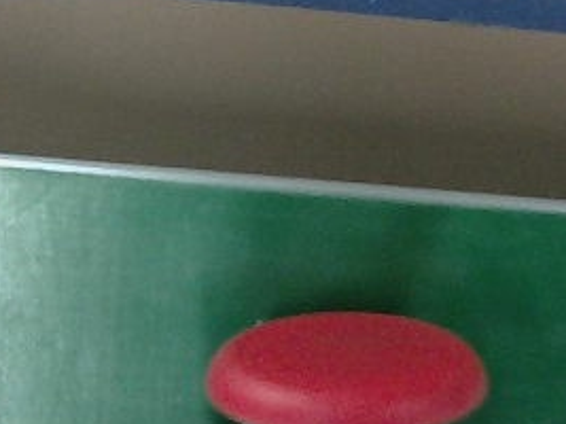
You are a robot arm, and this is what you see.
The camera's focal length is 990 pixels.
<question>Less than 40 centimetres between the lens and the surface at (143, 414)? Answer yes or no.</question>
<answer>yes</answer>
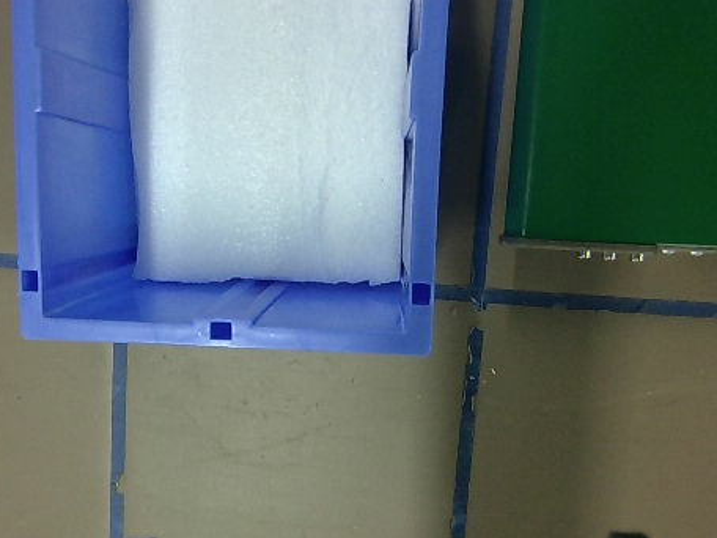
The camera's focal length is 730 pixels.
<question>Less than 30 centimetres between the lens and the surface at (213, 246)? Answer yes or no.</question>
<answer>no</answer>
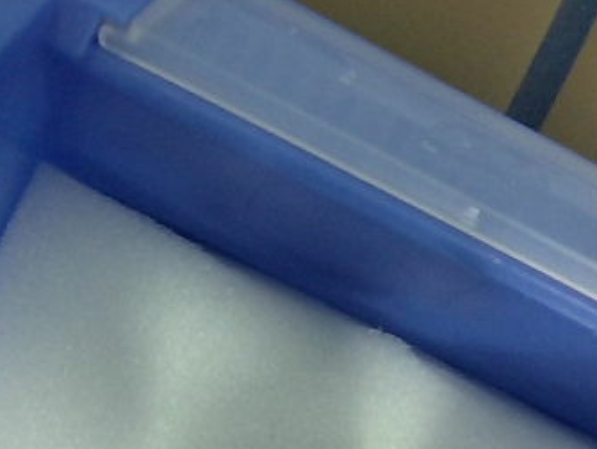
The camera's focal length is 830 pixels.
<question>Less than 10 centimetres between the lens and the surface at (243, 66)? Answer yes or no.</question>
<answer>no</answer>
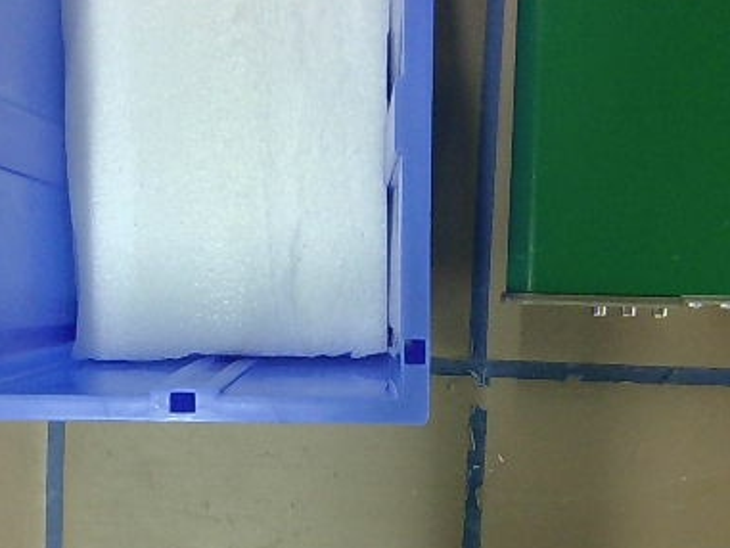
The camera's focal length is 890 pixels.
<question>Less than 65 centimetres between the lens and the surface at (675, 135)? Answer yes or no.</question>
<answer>yes</answer>
